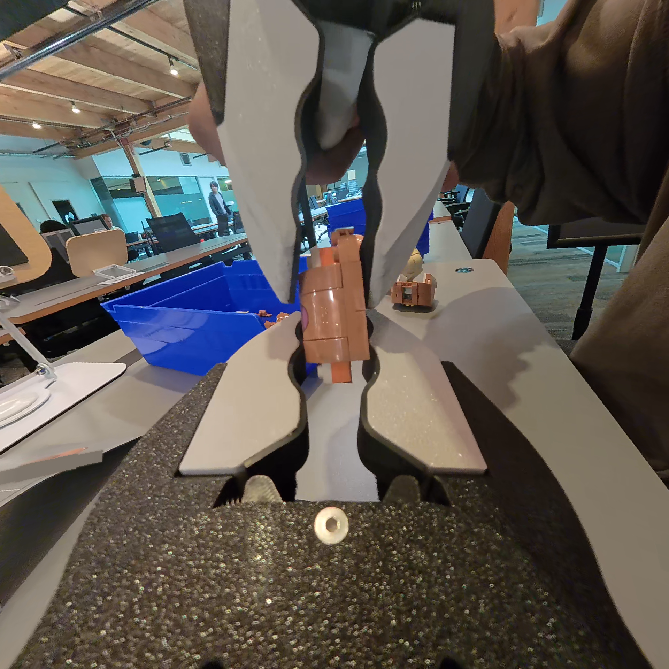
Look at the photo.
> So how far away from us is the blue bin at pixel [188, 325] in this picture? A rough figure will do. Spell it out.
Thirty centimetres.
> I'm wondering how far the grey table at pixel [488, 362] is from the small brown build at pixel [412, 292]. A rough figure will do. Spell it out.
Seventeen centimetres.
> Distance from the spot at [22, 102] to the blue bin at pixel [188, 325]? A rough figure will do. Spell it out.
Seven hundred sixty-two centimetres.
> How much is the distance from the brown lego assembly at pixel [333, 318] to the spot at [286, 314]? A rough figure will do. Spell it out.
Forty centimetres.
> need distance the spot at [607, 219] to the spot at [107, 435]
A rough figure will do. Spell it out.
Fifty-four centimetres.
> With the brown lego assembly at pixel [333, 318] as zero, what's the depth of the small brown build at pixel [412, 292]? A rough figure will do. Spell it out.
Thirty-four centimetres.
